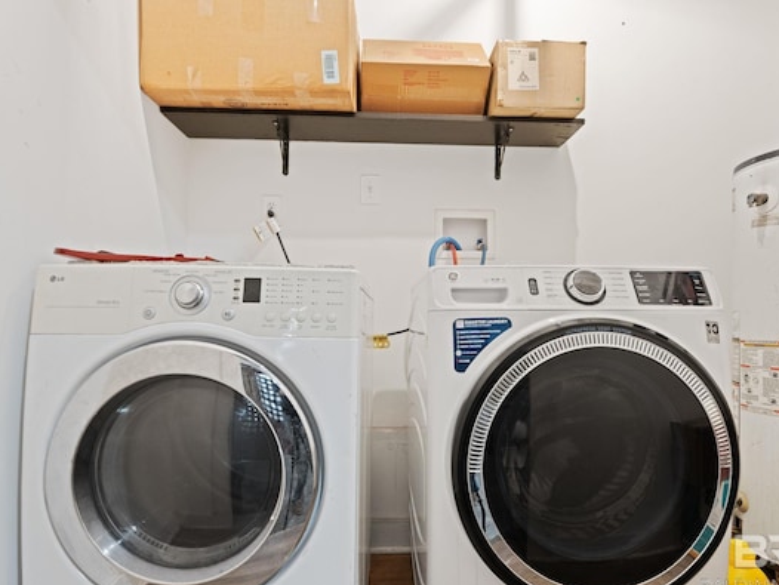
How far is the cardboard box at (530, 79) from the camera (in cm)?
154.3
